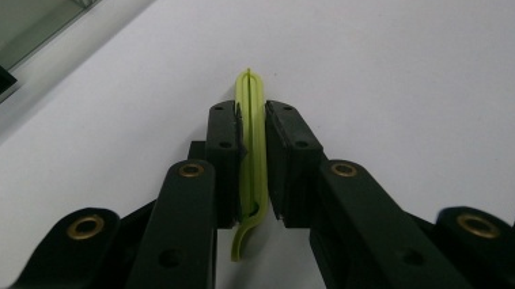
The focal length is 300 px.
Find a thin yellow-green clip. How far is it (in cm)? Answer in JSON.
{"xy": [253, 194], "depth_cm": 9.0}
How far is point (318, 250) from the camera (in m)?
0.08
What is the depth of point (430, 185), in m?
0.10
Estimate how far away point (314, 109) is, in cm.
11.7
